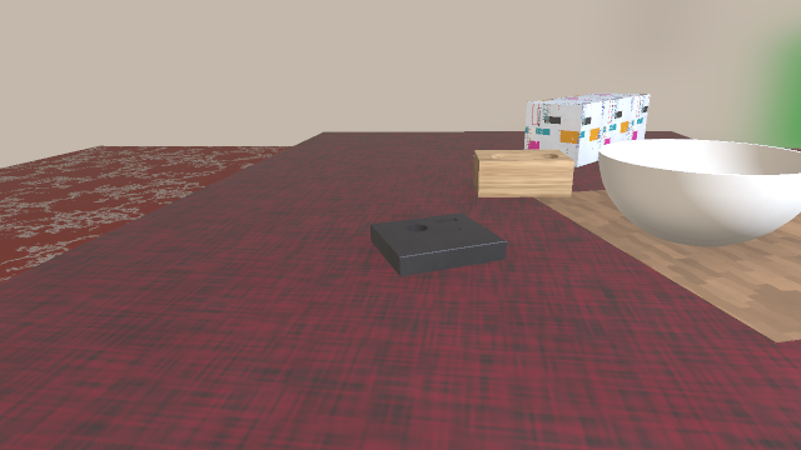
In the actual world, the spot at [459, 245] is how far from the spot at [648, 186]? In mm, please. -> 160
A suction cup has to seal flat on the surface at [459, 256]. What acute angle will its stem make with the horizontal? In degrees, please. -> 0
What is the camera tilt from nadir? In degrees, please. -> 71
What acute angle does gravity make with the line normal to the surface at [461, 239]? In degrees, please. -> 0
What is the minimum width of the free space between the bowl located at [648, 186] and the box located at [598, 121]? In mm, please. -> 206
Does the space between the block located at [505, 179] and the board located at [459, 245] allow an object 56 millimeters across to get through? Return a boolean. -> True
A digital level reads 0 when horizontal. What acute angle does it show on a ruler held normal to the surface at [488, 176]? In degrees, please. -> 0
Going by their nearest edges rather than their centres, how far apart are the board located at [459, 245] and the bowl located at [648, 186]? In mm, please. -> 114
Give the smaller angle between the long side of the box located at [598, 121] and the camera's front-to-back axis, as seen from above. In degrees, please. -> 47
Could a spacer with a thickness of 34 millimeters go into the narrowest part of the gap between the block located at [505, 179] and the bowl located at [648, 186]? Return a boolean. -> True
